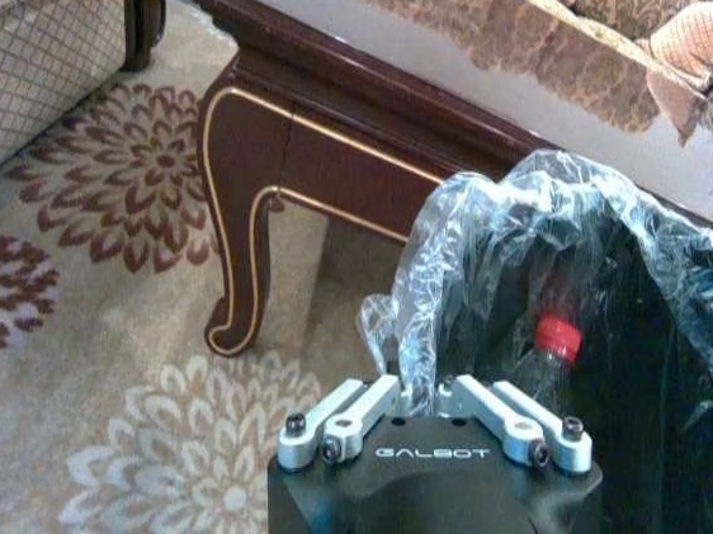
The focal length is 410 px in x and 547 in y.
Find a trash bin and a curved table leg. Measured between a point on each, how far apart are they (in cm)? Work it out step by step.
Trash bin: at (685, 378), depth ≈ 23.9 cm
Curved table leg: at (245, 131), depth ≈ 55.6 cm
Difference across the image ≈ 41.3 cm
Depth difference = 55.6 - 23.9 = 31.7 cm
Straight-line distance = √(difference across the image² + depth difference²) = √(41.3² + 31.7²) = 52.1 cm
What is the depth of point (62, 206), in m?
0.823
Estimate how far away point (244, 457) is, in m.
0.666
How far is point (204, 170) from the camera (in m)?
0.582
